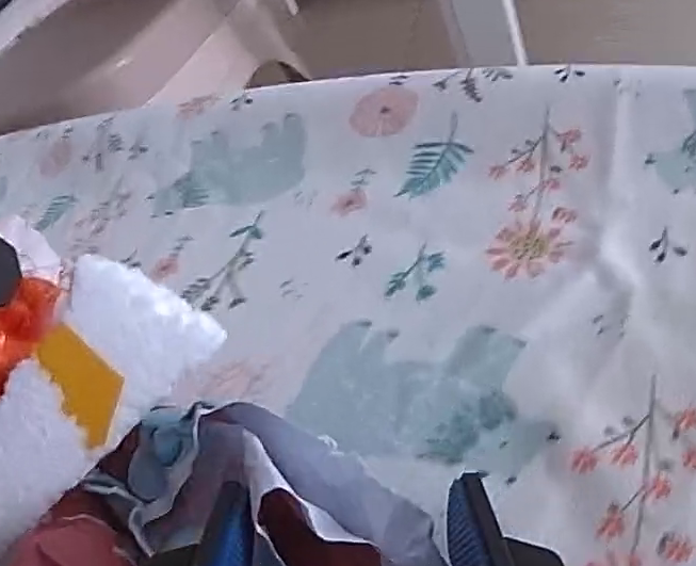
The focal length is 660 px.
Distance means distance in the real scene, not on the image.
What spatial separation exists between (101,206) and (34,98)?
0.254 metres

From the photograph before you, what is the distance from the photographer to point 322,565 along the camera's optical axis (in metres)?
0.107

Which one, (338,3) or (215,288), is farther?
(338,3)

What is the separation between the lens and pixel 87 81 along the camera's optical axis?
42.4cm

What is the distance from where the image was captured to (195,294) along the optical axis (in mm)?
201

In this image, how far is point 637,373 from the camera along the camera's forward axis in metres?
0.135

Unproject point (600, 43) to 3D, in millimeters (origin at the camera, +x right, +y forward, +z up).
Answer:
(463, 1094, 449)

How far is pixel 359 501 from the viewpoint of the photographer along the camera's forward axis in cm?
10.9

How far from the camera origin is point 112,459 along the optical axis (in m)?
0.136

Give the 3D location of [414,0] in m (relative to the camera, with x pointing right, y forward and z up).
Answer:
(0.151, 1.414, 0.654)

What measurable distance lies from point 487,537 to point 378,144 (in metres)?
0.145

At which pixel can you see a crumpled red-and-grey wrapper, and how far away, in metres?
(316, 564), 0.107 metres

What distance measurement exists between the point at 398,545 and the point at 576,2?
1.346 m

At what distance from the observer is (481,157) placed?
193 millimetres

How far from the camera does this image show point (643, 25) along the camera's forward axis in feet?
3.595

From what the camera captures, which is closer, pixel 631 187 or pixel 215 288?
pixel 631 187

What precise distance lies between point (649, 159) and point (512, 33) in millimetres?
303

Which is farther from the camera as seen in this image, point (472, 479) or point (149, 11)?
point (149, 11)
